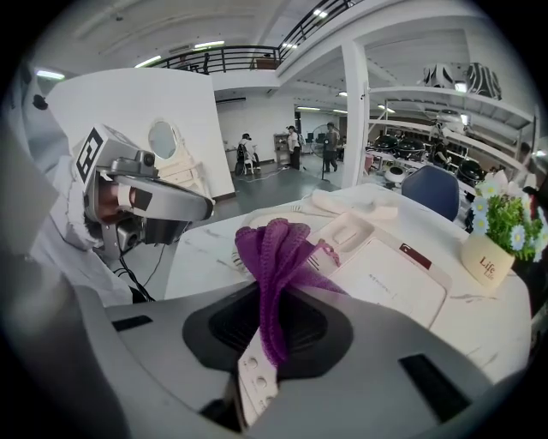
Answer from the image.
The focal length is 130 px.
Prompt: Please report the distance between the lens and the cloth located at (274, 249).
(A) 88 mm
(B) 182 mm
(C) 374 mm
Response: A

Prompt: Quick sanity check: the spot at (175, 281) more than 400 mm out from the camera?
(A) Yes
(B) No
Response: B

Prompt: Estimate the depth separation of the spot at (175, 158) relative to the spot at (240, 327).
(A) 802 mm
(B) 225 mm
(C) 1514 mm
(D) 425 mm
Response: C

